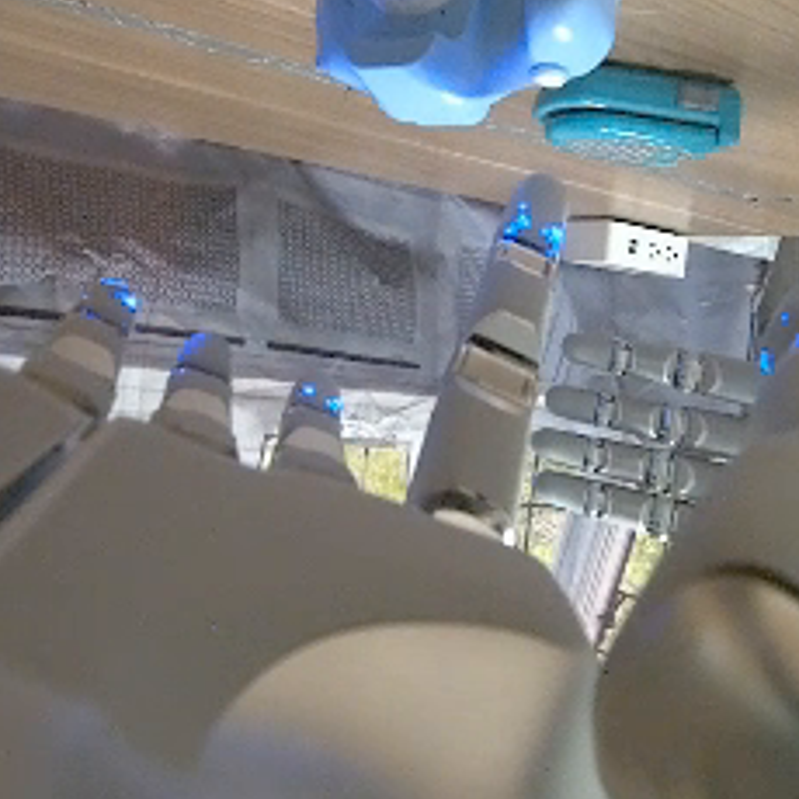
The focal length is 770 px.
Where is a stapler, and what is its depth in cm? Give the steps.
Pixel: (637, 116)
Opposite edges: (540, 101), (736, 129)
Size in the image = sqrt((736 - 540)^2 + (129 - 101)^2) = 198 px
True size: about 8.7 cm
Distance = focal length * true size / size in the image = 770 * 8.7 / 198 = 33.8 cm
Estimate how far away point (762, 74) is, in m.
0.333
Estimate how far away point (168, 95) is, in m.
0.490
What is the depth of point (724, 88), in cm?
34.2
